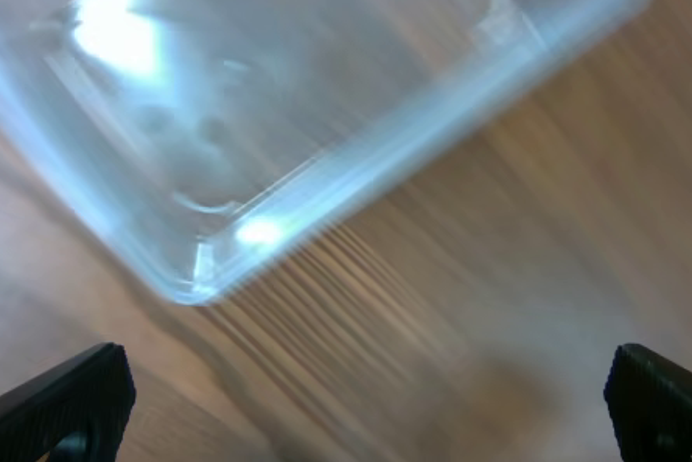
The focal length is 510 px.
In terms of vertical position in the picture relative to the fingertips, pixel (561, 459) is further down.
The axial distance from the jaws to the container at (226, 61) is 24.8 centimetres.
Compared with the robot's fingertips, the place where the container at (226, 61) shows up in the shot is higher.
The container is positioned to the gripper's left.
